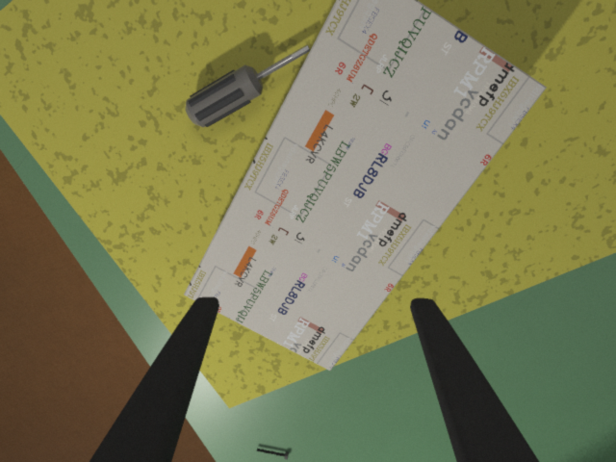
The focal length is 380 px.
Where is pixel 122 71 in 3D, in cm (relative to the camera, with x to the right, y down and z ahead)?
(-10.8, -9.2, 21.8)

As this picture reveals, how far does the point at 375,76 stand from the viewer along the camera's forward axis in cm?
17.6

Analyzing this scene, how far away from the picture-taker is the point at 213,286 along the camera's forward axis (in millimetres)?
221

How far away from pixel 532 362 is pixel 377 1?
0.254m

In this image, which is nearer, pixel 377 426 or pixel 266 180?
pixel 266 180

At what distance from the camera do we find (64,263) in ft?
4.322

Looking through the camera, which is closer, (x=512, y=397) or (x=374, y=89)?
(x=374, y=89)

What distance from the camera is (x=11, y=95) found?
0.747 ft

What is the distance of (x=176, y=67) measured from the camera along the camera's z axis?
21.6cm

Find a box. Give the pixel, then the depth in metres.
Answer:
(359,172), 0.192 metres

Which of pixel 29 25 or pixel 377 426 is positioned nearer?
pixel 29 25

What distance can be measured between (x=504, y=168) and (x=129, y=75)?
0.743ft

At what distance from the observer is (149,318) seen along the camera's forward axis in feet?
0.910

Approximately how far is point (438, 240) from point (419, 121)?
0.289ft

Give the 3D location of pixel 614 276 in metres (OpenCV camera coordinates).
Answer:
(0.196, 0.029, 0.241)

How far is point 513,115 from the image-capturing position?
0.177 m

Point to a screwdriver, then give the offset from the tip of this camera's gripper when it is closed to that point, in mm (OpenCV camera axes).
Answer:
(231,91), offset (-43, -97, 83)

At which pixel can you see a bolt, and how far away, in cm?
(274, 452), 31.1 cm

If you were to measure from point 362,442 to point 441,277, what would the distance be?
0.157 metres

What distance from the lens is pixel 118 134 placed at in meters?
0.231
